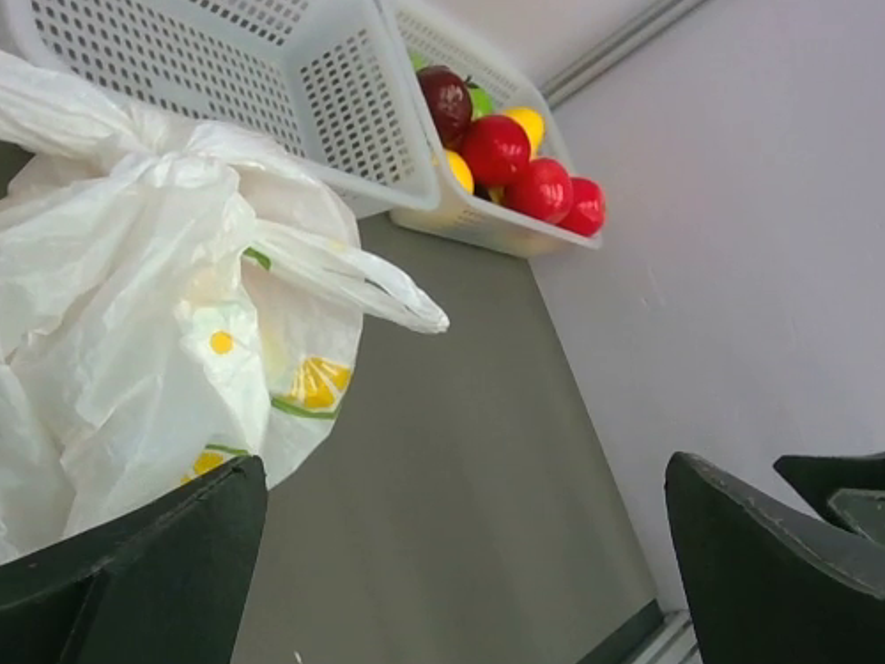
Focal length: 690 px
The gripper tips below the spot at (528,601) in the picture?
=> No.
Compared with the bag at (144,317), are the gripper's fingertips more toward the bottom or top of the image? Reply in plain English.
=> The gripper's fingertips are nearer the bottom of the image than the bag at (144,317).
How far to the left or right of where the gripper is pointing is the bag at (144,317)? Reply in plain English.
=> The off-center distance of the bag at (144,317) from the gripper centerline is 142 mm left.
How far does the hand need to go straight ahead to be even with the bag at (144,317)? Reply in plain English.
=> Moving straight along its axis, the tool tip reaches the level of the bag at (144,317) after 136 mm.
